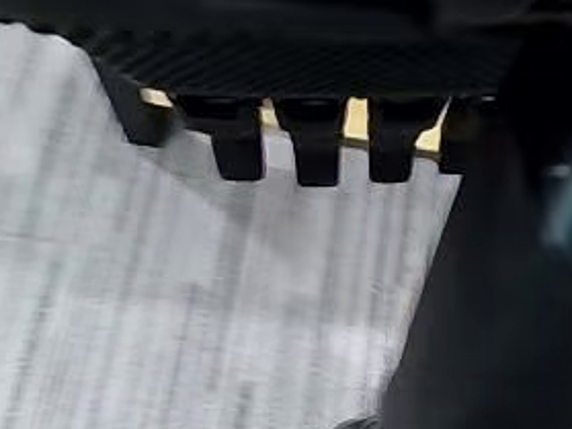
Point (93, 388) lies at roughly 62.4 centimeters from the camera.
In the real scene, point (197, 241) and point (87, 405) are separated by 19.5 centimeters, point to point.
The vector from point (169, 40) to point (93, 388) has a length of 61.3 centimeters.
Checking point (99, 409) against point (218, 58), the one with less depth is point (218, 58).
In this image, the depth of point (226, 122) is roughly 12.4 centimeters.
The z-distance from the camera to point (87, 405) is 61.9 centimeters.
